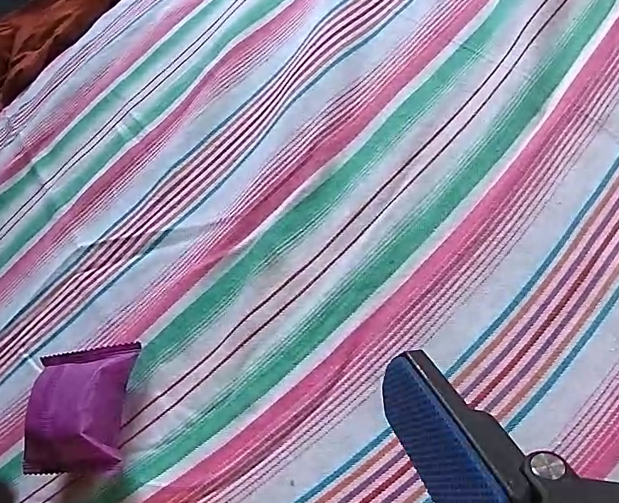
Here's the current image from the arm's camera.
### what is distance between the spot at pixel (x=281, y=143) and the spot at pixel (x=190, y=486)
Measure in centimeters. Leave out the unit.
16.5

### what is distance between the spot at pixel (x=198, y=95) and the spot at pixel (x=188, y=492)
Measure in centimeters. Leave out the unit.
21.7

### what is distance between the spot at pixel (x=369, y=203) and the spot at pixel (x=373, y=203)
Measure in centimeters. Leave out the unit.
0.2

